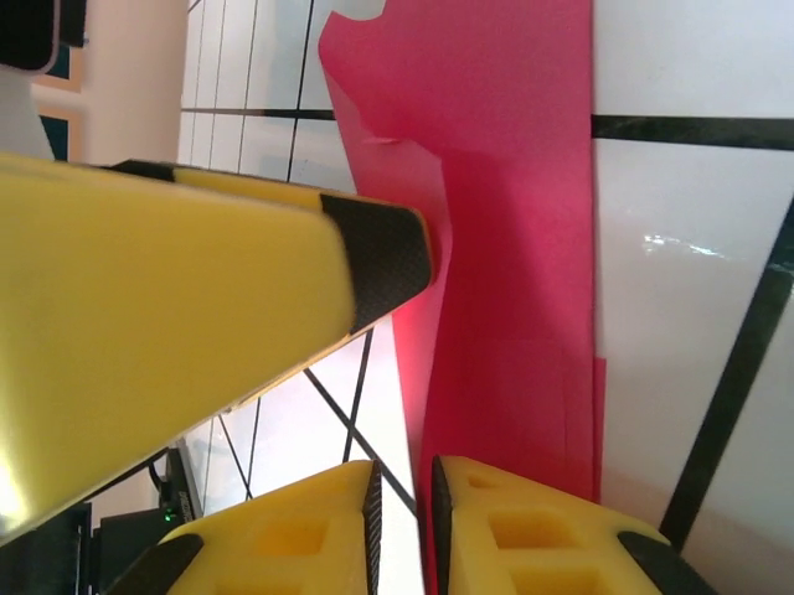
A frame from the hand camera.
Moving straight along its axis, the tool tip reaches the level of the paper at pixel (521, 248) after 2.4 cm.
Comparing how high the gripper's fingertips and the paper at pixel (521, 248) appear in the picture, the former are lower.
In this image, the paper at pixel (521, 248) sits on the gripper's right.
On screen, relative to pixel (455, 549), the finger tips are higher.
